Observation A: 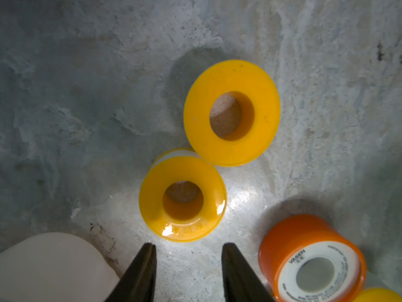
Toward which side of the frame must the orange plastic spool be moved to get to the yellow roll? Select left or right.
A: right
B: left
B
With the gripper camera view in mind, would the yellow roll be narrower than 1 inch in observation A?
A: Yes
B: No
B
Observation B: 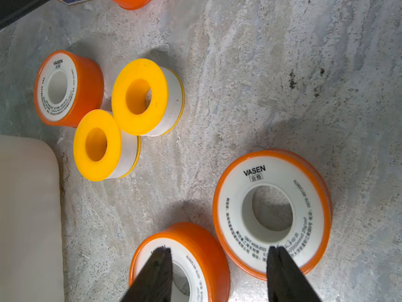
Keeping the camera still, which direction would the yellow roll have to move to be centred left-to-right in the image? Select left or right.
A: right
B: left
A
